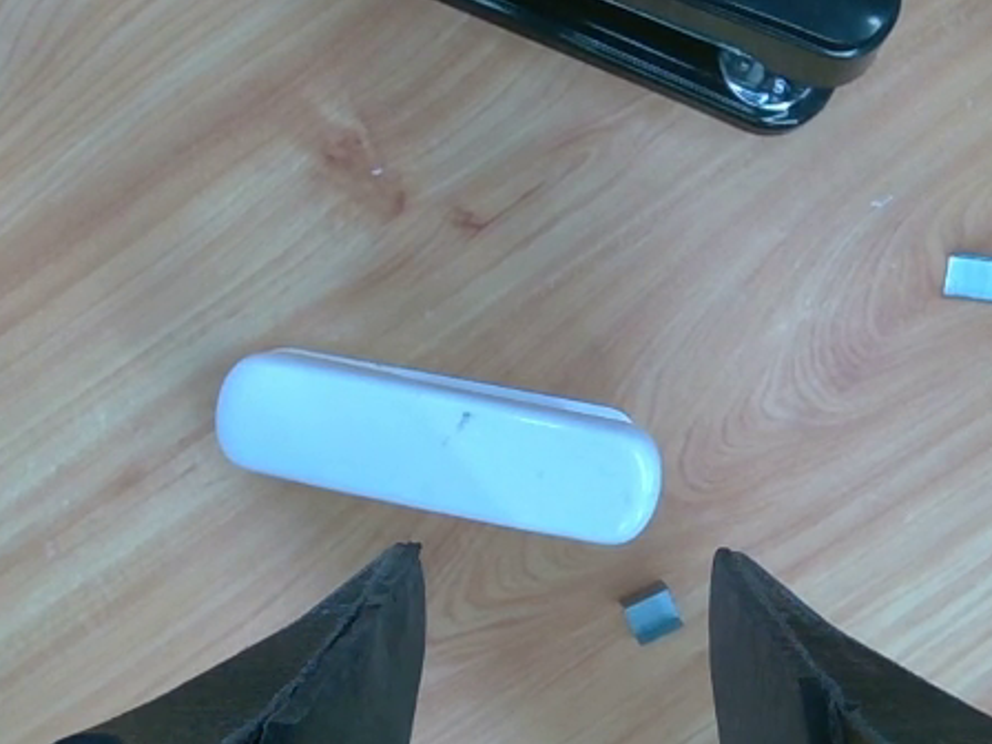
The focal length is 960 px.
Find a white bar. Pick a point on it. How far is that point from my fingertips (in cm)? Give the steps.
Where the fingertips would meet: at (564, 568), depth ≈ 14.9 cm
White bar: at (428, 441), depth ≈ 21.8 cm
Ahead = object depth - fingertip depth = 21.8 - 14.9 = 6.9 cm
Right of the fingertips ≈ -3.1 cm
Down from the fingertips ≈ -2.1 cm
Total distance = √(ahead² + right² + down²) = √(6.9² + (-3.1)² + (-2.1)²) = 7.9 cm
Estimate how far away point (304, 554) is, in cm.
26.5
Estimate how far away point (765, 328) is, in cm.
27.4
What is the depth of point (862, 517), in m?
0.287
